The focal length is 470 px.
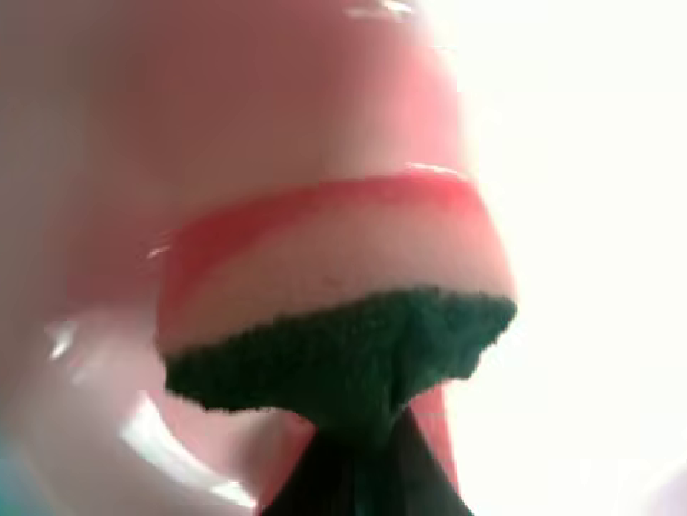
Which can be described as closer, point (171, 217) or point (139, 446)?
point (171, 217)

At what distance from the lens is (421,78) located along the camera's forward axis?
7.8cm

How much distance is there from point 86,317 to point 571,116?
0.100 meters

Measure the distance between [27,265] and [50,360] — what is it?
0.87 inches

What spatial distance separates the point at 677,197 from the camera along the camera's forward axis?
9.3 centimetres

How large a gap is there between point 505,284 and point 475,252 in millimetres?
12

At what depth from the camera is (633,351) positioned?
0.111 meters

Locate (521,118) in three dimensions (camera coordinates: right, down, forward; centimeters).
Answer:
(3.2, -2.5, 8.2)

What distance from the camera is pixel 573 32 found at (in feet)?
0.251

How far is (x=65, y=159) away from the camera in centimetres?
7.9

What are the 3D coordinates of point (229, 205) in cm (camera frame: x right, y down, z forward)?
(-2.1, -1.0, 8.7)

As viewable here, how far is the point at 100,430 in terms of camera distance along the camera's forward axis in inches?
4.14

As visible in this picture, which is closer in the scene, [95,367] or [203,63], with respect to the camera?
[203,63]

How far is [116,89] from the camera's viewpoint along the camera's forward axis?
0.075 metres

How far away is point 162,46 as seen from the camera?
0.072 meters

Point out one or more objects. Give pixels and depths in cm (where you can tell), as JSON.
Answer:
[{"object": "white plate", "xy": [621, 215], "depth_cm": 9.3}, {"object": "sponge", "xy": [337, 308]}]

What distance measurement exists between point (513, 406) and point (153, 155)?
0.327ft

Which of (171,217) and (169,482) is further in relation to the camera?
(169,482)
